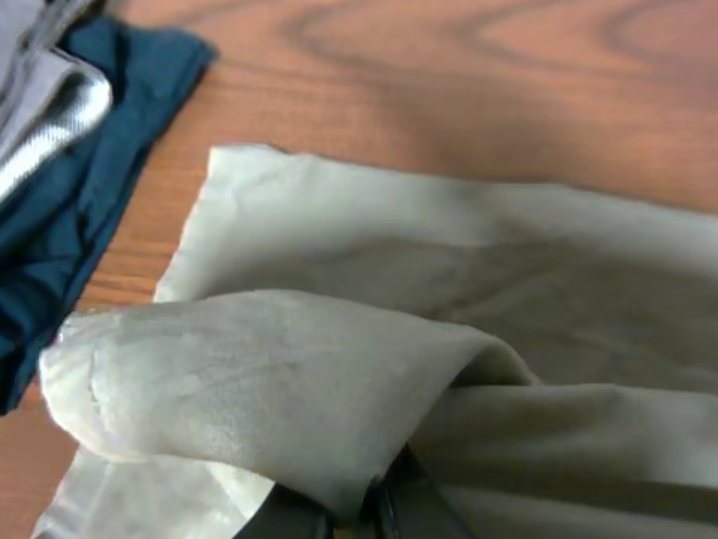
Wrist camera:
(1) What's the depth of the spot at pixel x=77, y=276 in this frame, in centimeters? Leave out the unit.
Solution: 26.9
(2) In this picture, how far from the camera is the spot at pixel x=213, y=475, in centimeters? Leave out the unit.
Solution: 23.0
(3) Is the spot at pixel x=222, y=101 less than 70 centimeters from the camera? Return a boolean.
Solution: true
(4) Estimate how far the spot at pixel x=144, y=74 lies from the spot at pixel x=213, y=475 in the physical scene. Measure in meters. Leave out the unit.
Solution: 0.244
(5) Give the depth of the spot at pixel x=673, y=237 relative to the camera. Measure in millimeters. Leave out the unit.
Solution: 261
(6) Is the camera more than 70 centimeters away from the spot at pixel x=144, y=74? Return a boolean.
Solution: false
